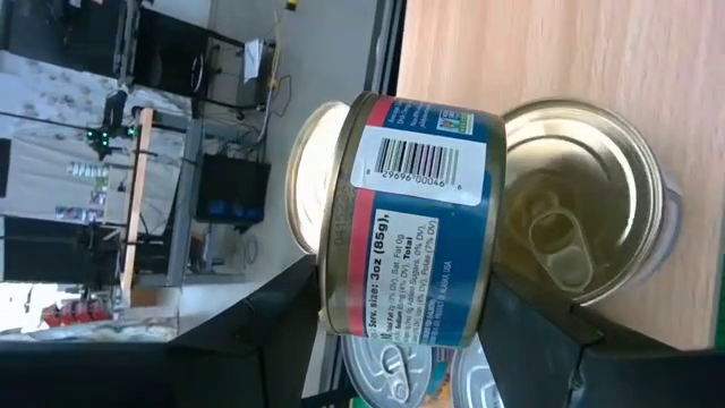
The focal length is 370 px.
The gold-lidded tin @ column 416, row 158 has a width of 41 millimeters.
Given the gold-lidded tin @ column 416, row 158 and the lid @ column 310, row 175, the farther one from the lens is the lid.
